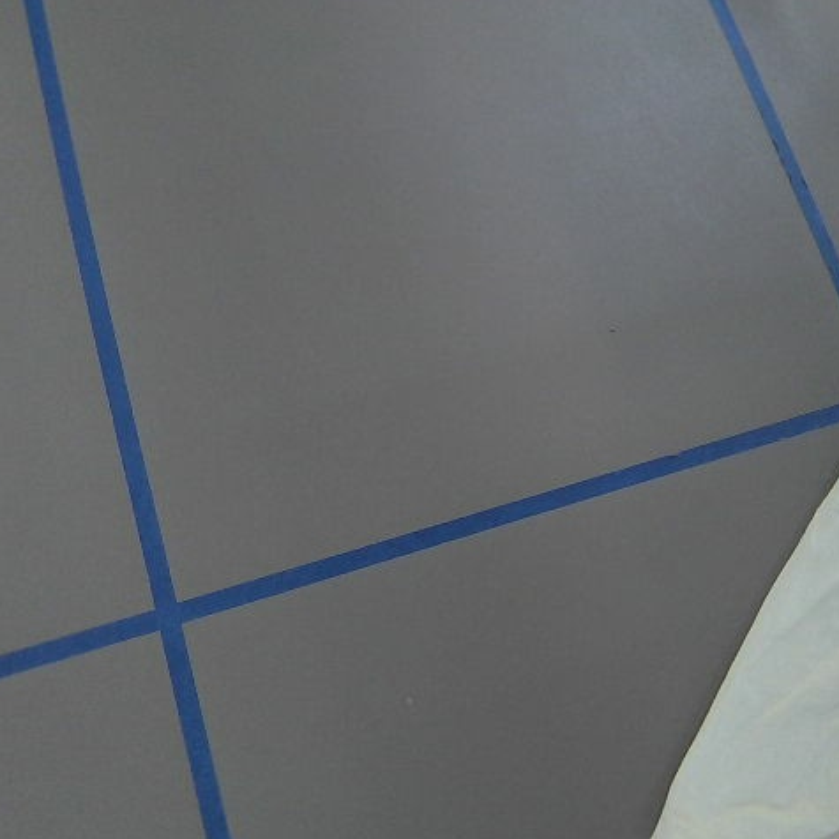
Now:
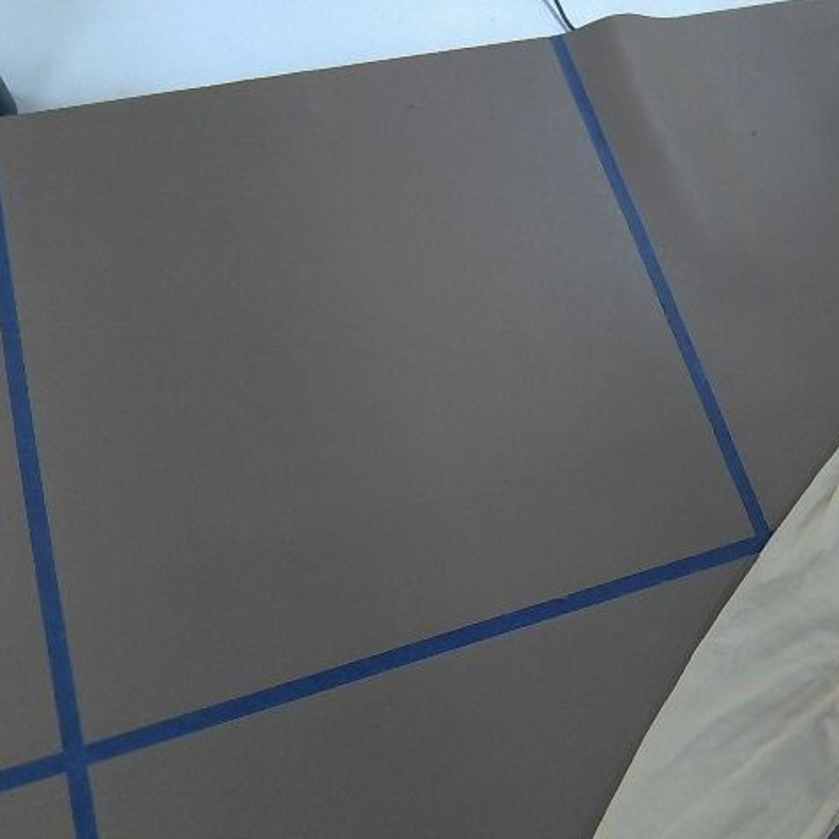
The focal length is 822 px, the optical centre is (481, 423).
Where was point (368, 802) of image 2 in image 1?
[478, 662]
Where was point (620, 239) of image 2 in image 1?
[727, 71]
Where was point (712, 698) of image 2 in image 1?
[837, 558]
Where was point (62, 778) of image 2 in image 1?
[156, 636]
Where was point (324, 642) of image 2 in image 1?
[424, 498]
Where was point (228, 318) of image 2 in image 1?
[304, 154]
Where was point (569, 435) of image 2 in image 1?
[677, 283]
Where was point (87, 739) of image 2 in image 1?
[180, 597]
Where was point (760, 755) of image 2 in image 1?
out of view
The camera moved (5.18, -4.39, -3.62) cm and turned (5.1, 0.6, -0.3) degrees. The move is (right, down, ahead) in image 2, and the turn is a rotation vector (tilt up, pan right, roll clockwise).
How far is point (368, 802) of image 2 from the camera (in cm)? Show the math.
Same point in image 1: (478, 662)
Lens distortion: small
With the camera's turn undone = (478, 662) rotated by (-5.1, -0.6, 0.3) degrees = (468, 744)
Parallax in x = 468 - 368 = 100 px
Pixels from centre = 468 - 481 = -13 px
Depth = (focal length × move right - pixels from centre × move ahead) / parallax = (822 × 5.18 - (-13) × (-3.62)) / 100 = (4257.96 - 47.06) / 100 = 4210.9 / 100 = 42.1 cm
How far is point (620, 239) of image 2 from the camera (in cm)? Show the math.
Same point in image 1: (727, 71)
Lens distortion: small
With the camera's turn undone = (727, 71) rotated by (-5.1, -0.6, 0.3) degrees = (711, 157)
Parallax in x = 711 - 620 = 91 px
Pixels from centre = 711 - 481 = 230 px
Depth = (focal length × move right - pixels from centre × move ahead) / parallax = (822 × 5.18 - 230 × (-3.62)) / 91 = (4257.96 - (-832.6)) / 91 = 5090.56 / 91 = 55.9 cm
